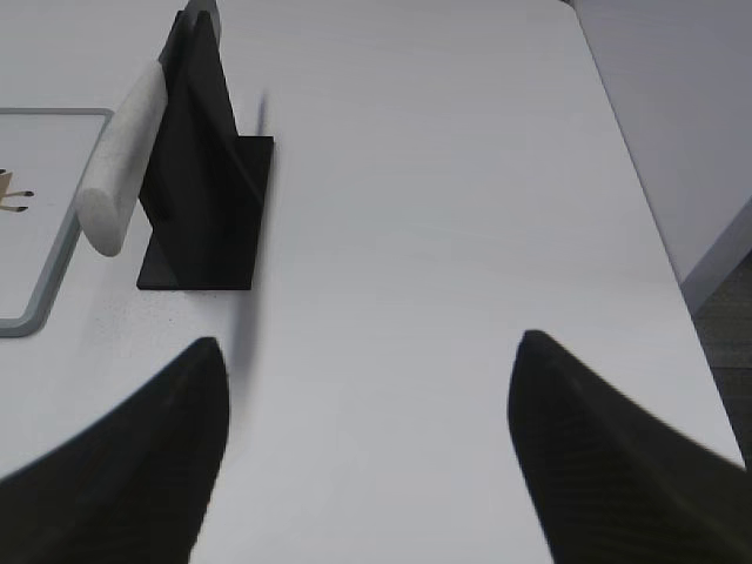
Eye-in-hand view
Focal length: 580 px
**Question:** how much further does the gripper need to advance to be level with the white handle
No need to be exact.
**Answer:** Around 16 centimeters to go.

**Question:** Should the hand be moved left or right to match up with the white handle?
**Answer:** I'm going with left.

